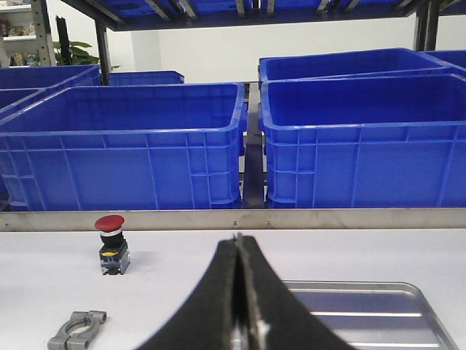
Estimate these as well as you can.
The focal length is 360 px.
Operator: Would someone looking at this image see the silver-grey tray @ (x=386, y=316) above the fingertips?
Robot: No
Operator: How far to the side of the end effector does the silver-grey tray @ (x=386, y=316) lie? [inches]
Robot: Right 6.5 inches
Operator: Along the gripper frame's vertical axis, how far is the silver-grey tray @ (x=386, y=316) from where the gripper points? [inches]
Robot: Down 8.7 inches
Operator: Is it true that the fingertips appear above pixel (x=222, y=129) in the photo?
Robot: No
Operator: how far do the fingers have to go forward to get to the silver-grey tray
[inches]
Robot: 8.5 inches
